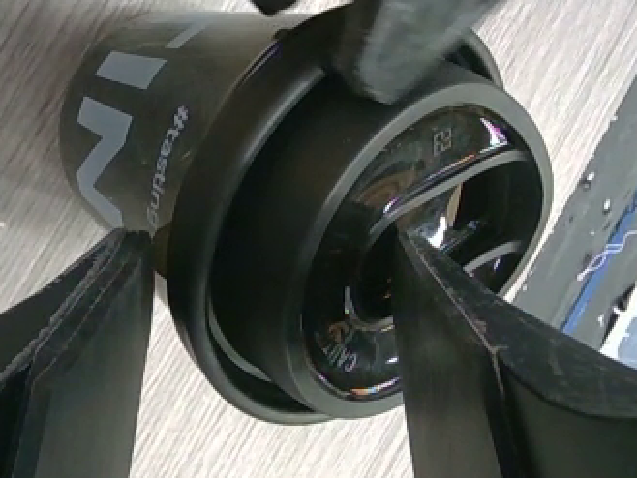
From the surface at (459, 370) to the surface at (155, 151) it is 78 millimetres.
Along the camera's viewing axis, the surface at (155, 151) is 147 millimetres out.
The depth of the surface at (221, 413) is 284 millimetres.
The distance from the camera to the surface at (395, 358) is 154 millimetres.
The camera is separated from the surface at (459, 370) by 94 millimetres.
